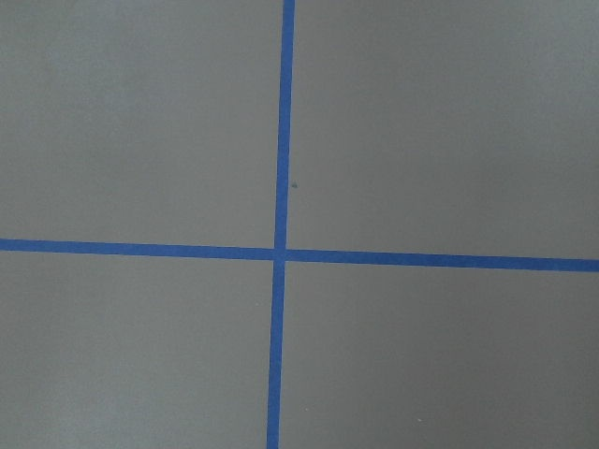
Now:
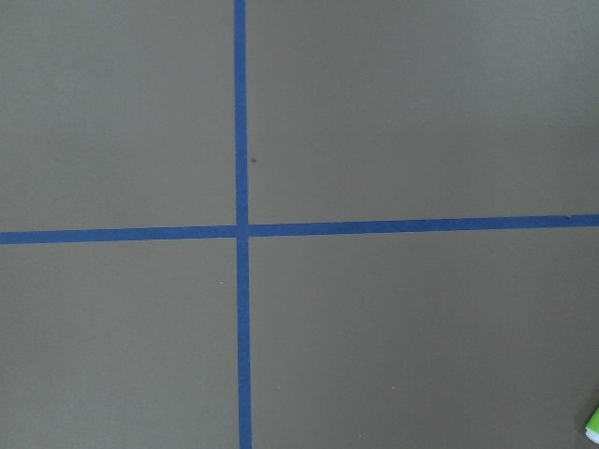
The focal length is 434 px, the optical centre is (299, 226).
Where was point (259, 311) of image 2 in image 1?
[292, 334]
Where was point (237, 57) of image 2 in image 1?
[284, 81]
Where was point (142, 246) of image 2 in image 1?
[183, 263]
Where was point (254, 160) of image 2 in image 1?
[294, 185]
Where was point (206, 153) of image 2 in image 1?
[248, 176]
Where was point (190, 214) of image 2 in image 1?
[230, 235]
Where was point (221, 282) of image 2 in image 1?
[256, 303]
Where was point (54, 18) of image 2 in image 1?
[108, 34]
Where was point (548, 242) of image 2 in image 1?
[588, 286]
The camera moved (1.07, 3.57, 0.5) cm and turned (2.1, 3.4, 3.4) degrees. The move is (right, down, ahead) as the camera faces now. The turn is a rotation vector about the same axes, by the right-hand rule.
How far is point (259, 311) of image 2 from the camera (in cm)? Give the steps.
Match in image 1: (292, 334)
Lens distortion: small
Without the rotation = (292, 334) rotated by (-2.1, -3.4, -3.4) degrees = (273, 352)
Disparity in y = 352 - 311 = 41 px
Pixels from centre = 352 - 226 = 126 px
Depth = (focal length * move down - pixels from centre * move ahead) / disparity = (434 * 3.57 - 126 * 0.5) / 41 = (1549.38 - 63) / 41 = 1486.38 / 41 = 36.3 cm
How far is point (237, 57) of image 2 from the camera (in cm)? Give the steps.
Match in image 1: (284, 81)
Lens distortion: small
Without the rotation = (284, 81) rotated by (-2.1, -3.4, -3.4) degrees = (250, 100)
Disparity in y = 100 - 57 = 43 px
Pixels from centre = 100 - 226 = -126 px
Depth = (focal length * move down - pixels from centre * move ahead) / disparity = (434 * 3.57 - (-126) * 0.5) / 43 = (1549.38 - (-63)) / 43 = 1612.38 / 43 = 37.5 cm
